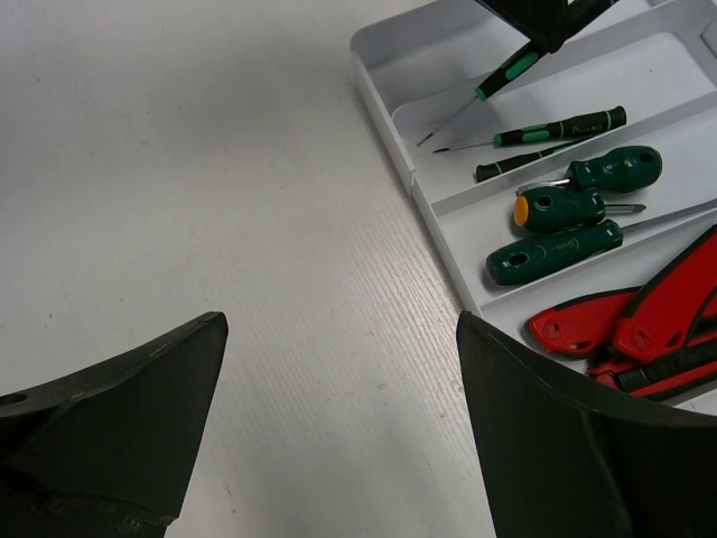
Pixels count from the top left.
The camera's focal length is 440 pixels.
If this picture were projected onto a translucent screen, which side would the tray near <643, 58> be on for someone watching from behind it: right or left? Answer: left
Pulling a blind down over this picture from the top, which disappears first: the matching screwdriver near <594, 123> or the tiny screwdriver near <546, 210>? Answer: the matching screwdriver
